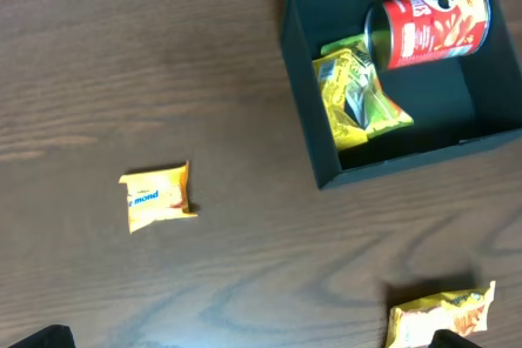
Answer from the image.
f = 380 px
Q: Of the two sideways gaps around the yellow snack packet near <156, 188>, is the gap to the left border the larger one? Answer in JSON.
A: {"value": "no"}
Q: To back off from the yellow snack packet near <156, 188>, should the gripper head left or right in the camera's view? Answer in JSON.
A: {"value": "right"}
